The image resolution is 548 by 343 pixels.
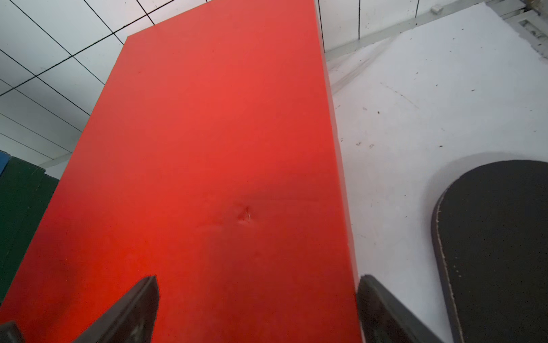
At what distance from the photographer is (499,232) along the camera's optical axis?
0.179 meters

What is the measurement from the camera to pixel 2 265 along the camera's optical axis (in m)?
0.238

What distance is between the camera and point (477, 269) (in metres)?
0.174

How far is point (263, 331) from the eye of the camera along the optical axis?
105mm

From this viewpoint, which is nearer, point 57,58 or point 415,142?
point 415,142

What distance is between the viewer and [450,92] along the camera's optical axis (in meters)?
0.254

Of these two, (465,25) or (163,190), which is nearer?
(163,190)

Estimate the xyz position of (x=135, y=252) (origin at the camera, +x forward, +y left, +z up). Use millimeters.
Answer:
(138, 86, -47)

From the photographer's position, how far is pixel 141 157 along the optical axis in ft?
0.562

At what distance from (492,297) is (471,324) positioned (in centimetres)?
2.2

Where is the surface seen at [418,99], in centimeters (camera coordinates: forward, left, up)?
(26.2, -16.1, 7.5)

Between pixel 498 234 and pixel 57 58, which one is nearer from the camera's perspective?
pixel 498 234

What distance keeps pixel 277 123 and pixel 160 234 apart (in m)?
0.099

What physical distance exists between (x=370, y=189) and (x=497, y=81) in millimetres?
166

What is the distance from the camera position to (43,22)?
26.2 centimetres

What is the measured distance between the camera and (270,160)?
139 millimetres

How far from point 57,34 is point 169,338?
0.382 metres

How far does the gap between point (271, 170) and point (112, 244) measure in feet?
0.378

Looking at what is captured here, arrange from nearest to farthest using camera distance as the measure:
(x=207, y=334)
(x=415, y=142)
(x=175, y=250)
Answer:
1. (x=207, y=334)
2. (x=175, y=250)
3. (x=415, y=142)

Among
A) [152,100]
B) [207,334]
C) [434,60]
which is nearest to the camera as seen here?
[207,334]

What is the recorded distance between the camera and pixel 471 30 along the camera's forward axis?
0.910 feet

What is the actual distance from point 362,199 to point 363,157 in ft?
0.148

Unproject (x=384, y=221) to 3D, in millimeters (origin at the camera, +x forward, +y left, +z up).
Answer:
(221, -101, -43)
